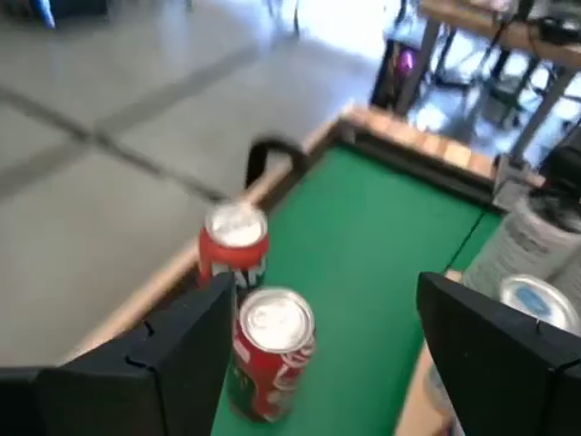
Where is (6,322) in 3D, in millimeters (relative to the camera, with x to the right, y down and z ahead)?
(-960, 354, 1306)

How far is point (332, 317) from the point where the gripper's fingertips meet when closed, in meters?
0.35

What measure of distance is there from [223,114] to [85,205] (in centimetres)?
112.4

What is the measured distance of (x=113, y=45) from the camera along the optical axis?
123.53 inches

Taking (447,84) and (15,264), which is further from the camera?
(447,84)

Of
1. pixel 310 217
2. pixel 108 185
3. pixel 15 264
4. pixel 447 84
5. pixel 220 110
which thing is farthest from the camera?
pixel 447 84

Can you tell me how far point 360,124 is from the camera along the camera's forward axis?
2.463ft

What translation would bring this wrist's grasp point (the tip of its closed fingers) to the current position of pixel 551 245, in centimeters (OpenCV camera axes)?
(19.5, 0.1, 19.6)

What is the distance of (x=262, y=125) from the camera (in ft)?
8.32

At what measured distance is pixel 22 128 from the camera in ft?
7.03

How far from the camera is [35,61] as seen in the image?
2.75m

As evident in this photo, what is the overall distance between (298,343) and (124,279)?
1392 millimetres

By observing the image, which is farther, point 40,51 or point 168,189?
point 40,51

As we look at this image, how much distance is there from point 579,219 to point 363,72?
3418mm

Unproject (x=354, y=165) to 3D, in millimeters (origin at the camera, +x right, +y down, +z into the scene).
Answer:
(110, -91, 680)

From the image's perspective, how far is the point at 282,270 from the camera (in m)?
0.48

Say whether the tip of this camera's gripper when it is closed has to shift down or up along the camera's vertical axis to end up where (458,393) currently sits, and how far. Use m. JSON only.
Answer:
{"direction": "down", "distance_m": 0.018}

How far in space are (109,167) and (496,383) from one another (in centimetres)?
217.8

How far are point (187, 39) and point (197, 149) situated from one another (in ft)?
5.71

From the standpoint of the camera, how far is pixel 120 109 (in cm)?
243.2

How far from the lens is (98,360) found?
0.06 m

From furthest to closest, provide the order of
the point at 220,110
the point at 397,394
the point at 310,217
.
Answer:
the point at 220,110
the point at 310,217
the point at 397,394

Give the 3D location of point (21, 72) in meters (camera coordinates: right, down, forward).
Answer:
(-1.810, -0.980, 2.610)

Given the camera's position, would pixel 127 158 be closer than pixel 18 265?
No

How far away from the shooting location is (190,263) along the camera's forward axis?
0.45 m

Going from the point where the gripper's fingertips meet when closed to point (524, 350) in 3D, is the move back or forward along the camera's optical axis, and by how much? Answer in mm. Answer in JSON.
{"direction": "back", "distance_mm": 45}

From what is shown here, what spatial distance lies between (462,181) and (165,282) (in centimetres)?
51.1
